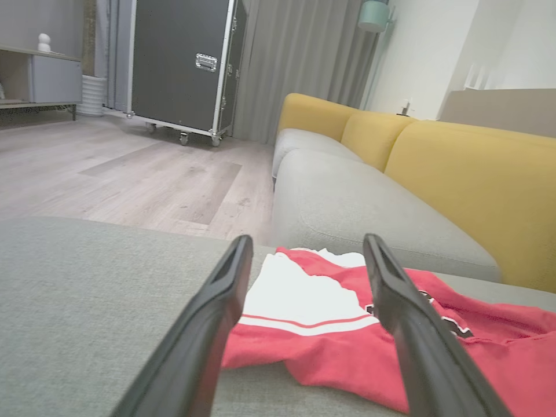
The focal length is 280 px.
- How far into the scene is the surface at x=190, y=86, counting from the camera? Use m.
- Around 2.371 m.
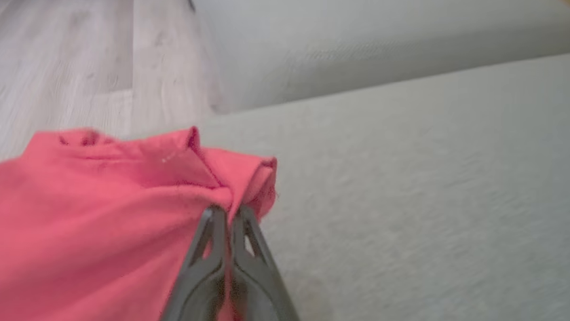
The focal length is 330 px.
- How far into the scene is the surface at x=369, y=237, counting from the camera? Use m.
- Around 0.198 m.
